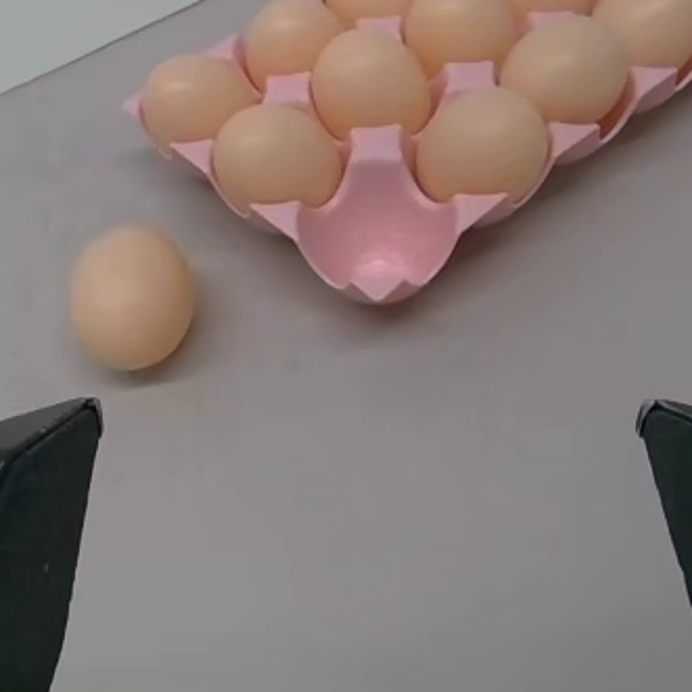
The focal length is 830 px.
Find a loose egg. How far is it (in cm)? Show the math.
Position in the image: (130, 300)
Edge pixels: (133, 224), (133, 371)
Span in pixels = 371 - 224 = 147 px
True span: about 4.5 cm
Depth = focal length * true span / span in pixels = 830 * 4.5 / 147 = 25.4 cm
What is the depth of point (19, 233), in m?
0.30
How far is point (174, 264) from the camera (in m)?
0.25
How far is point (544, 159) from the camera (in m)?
0.26
